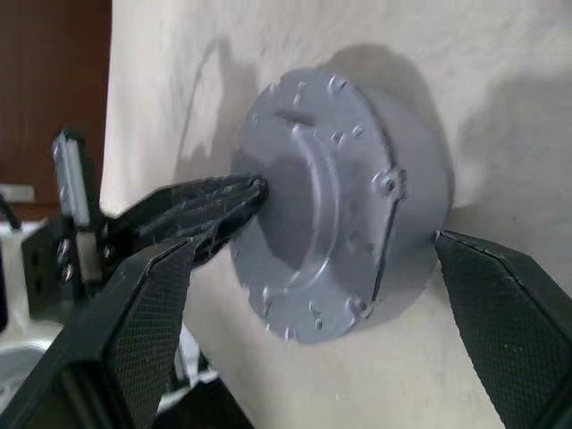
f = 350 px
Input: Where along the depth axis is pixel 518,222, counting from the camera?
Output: Roughly 101 mm.
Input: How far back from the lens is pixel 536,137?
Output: About 96 mm.
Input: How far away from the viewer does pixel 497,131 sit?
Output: Roughly 104 mm.
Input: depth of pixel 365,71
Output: Somewhere near 143 mm.
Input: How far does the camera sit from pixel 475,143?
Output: Looks like 109 mm.
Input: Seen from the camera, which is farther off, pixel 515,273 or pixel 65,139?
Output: Pixel 65,139 is the more distant one.
